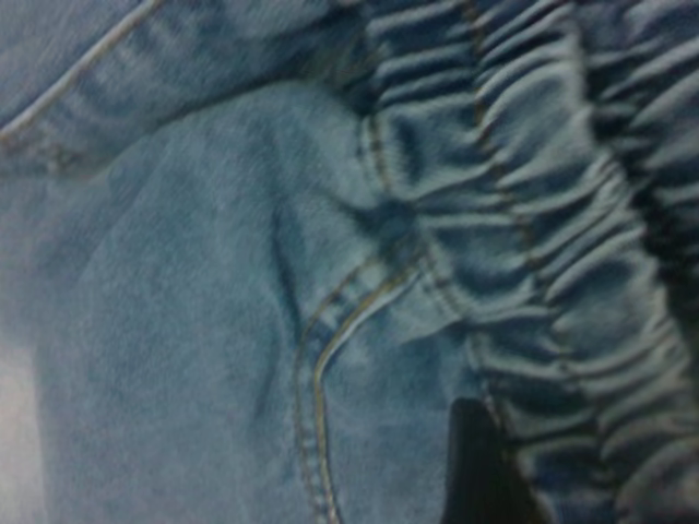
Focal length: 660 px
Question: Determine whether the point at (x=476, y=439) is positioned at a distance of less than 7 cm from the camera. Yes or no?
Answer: No

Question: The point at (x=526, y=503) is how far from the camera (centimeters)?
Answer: 8.8 cm

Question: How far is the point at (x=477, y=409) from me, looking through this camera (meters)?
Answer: 0.119 m

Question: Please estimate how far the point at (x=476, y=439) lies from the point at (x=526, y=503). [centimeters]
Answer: 1.9 cm

